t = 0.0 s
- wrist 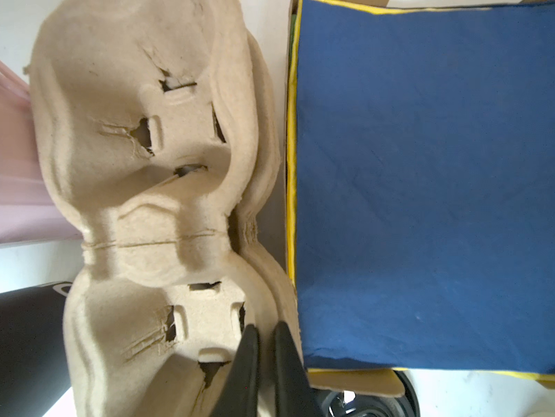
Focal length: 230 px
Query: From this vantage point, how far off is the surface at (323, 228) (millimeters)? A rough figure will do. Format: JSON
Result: {"value_mm": 135}
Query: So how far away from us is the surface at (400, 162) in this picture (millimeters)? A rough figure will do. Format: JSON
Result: {"value_mm": 137}
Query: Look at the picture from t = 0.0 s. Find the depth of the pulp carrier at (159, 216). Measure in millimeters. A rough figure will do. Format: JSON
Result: {"value_mm": 85}
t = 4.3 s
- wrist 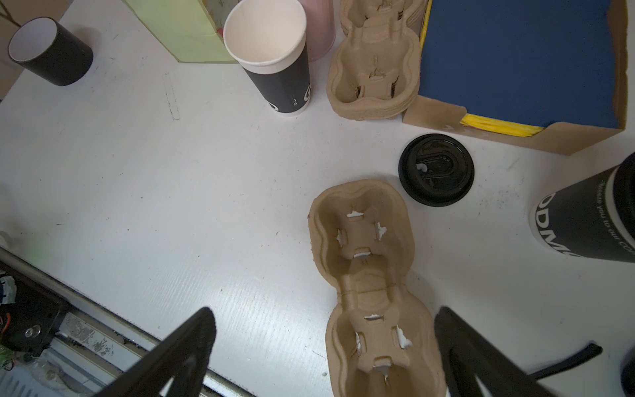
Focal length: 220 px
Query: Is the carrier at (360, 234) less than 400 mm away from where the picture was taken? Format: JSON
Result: {"value": true}
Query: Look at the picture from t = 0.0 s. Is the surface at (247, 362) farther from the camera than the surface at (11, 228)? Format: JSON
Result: {"value": false}
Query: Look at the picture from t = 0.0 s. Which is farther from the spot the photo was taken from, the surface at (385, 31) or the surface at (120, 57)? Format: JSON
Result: {"value": "surface at (385, 31)"}
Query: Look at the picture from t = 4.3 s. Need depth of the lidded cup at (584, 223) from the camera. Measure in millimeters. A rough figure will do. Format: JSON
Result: {"value_mm": 192}
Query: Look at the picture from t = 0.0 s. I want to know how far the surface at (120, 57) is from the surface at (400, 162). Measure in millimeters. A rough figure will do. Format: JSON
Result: {"value_mm": 151}
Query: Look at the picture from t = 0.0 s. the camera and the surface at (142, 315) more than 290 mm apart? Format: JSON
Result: {"value": false}
